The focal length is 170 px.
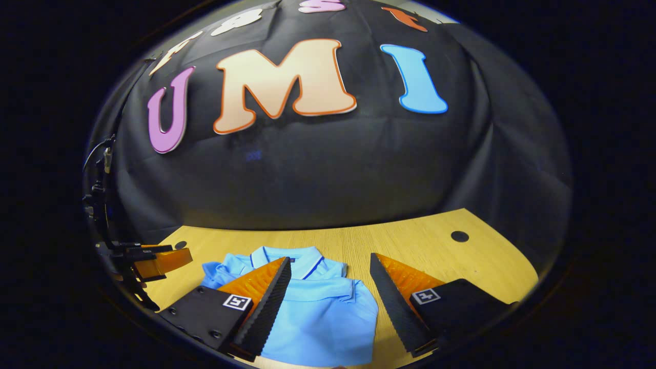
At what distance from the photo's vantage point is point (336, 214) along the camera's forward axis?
1.409ft

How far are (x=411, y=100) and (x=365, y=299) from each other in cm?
51.3

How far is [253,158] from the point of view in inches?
14.13

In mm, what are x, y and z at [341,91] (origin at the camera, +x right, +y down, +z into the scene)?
(29, -258, 321)

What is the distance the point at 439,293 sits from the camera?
0.180 feet

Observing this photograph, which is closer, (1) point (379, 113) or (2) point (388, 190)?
(1) point (379, 113)

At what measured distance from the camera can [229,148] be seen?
344mm

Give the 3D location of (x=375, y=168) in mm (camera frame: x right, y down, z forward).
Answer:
(114, -55, 387)

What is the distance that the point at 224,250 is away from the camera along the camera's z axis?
1.146 feet

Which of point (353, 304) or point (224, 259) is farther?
point (224, 259)

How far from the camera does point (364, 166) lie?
0.383 metres

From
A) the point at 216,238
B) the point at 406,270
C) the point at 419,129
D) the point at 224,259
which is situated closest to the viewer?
the point at 406,270

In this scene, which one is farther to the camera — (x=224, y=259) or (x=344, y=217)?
(x=344, y=217)

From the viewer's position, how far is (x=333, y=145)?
1.186 feet

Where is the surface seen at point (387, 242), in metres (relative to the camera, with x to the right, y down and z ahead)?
(0.140, 0.145, 0.355)

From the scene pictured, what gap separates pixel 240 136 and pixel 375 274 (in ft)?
1.318

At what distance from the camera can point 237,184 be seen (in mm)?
382

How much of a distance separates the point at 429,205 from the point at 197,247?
0.744 metres

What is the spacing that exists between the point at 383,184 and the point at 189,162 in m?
0.557

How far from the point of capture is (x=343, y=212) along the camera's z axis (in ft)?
1.408

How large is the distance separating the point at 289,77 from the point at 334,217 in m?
0.428

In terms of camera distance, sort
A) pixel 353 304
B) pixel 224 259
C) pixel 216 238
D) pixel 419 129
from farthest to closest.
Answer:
pixel 216 238, pixel 419 129, pixel 224 259, pixel 353 304

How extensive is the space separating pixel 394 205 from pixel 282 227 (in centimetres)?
32.7
